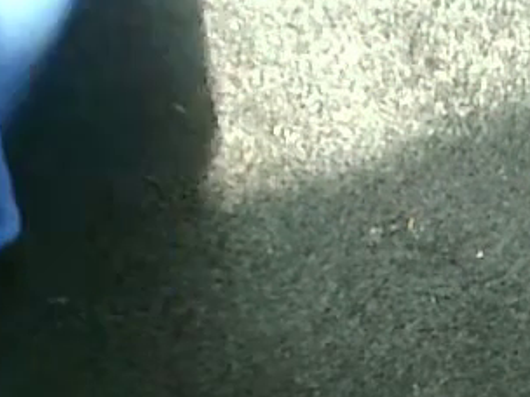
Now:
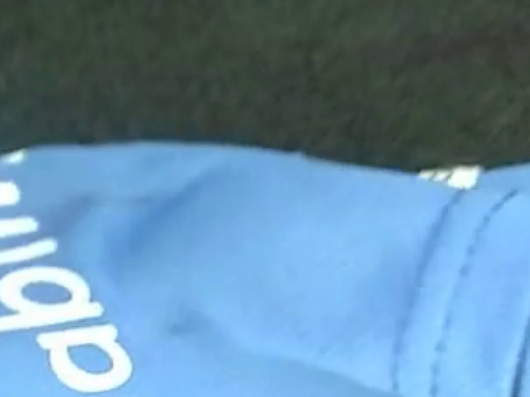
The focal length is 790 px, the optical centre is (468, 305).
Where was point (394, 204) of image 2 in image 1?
out of view
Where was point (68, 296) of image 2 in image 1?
out of view
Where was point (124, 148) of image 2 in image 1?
out of view
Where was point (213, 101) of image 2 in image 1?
out of view
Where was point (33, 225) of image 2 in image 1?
out of view
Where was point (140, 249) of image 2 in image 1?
out of view
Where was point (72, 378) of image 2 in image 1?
out of view
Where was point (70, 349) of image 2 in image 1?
out of view
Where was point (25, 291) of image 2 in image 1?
out of view
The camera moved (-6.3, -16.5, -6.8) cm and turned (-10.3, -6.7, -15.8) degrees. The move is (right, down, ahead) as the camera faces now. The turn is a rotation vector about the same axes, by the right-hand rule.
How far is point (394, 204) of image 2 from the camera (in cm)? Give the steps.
Same point in image 1: out of view, so can't triangulate
Estimated depth ≈ 12.9 cm
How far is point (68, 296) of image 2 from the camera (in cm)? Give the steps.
Same point in image 1: out of view, so can't triangulate
Estimated depth ≈ 13.9 cm
